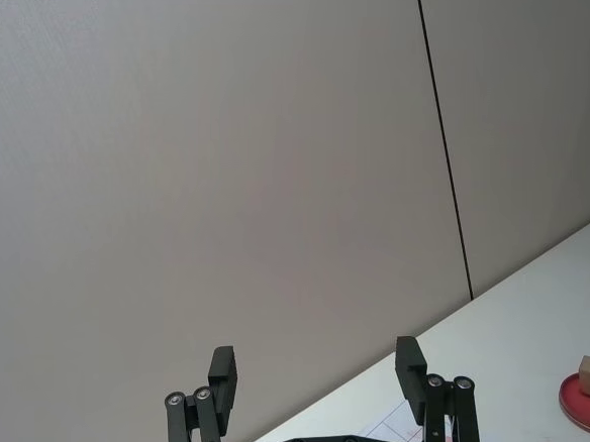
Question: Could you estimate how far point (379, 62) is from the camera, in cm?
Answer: 44.6 centimetres

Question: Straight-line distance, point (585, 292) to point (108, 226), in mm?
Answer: 555 millimetres

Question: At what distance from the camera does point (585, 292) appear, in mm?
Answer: 497 millimetres

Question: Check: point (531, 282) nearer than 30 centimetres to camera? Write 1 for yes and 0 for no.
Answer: 0

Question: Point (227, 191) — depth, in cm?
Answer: 38.2 centimetres

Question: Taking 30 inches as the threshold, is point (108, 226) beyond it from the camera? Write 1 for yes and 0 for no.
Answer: 0

